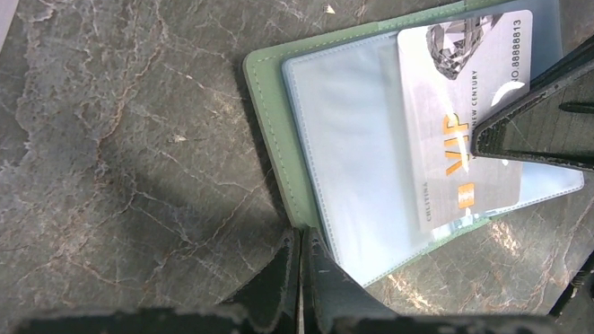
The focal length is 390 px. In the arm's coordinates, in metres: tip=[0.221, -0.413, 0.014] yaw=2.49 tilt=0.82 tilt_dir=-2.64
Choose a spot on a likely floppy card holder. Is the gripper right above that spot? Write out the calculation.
Likely floppy card holder: at (341, 79)
Spot straight below the gripper: (297, 234)
Offset right in the picture ≈ 0.014 m
Offset up in the picture ≈ 0.059 m
Picture right, in the arm's axes = (cos(yaw), sin(yaw)) = (cos(2.49), sin(2.49)) = (-0.795, 0.606)
Picture up, in the arm's axes = (-sin(yaw), cos(yaw)) = (-0.606, -0.795)
Move = offset right * picture right + offset up * picture up = 0.014 * (-0.795, 0.606) + 0.059 * (-0.606, -0.795) = (-0.047, -0.038) m
Target = tip + move = (0.221, -0.413) + (-0.047, -0.038) = (0.174, -0.451) m
Distance to move = sqrt((-0.047)^2 + (-0.038)^2) = 0.060 m
Lined up (within 0.02 m)? 0.060 >= 0.02, so no
